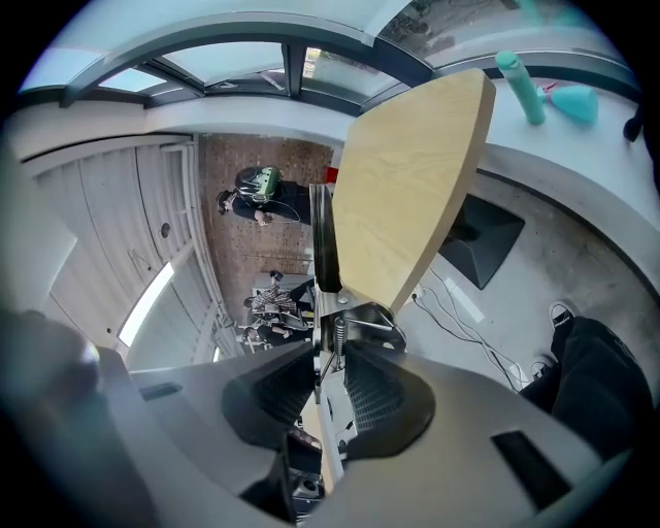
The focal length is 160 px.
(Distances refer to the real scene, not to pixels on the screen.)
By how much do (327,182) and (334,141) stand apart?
1.643 ft

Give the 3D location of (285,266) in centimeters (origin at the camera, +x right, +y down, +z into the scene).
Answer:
(-106.5, 5.9, 349.8)

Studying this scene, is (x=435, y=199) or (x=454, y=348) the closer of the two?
(x=435, y=199)

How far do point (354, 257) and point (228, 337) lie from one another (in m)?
5.47

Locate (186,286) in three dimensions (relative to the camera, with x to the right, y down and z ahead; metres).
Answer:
(-3.034, 0.463, 2.547)

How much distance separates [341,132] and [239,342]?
6245 millimetres

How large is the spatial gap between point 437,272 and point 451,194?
94.0cm

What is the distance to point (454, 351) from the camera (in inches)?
28.40

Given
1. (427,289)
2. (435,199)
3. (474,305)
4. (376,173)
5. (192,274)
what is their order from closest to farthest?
(435,199) < (376,173) < (474,305) < (427,289) < (192,274)

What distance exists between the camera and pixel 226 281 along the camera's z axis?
11.150 feet

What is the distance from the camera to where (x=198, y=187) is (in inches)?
81.58

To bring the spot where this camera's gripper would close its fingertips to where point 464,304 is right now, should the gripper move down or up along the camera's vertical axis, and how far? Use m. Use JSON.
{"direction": "down", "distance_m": 0.181}

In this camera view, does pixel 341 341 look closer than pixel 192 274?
Yes

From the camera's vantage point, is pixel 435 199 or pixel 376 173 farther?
pixel 376 173

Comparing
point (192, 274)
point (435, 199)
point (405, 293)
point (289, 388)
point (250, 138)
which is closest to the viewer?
point (289, 388)

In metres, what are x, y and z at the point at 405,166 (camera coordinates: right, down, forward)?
(0.142, -0.186, 0.253)

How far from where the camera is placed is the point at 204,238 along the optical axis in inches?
101.23

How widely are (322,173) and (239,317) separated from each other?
451.9 cm

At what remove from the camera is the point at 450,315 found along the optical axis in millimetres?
799

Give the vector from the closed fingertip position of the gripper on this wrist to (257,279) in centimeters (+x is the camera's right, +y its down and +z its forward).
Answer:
(-163.9, 30.2, 315.6)

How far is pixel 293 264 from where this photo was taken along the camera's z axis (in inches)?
138.14

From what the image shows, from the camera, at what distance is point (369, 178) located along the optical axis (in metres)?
0.39

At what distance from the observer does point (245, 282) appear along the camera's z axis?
11.620 feet

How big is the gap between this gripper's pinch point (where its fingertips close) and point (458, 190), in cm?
24.6

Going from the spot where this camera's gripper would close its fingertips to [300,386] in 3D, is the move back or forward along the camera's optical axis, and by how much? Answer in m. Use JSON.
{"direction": "back", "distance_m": 0.031}

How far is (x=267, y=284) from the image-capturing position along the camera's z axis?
3.18 metres

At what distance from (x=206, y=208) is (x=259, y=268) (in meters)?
1.68
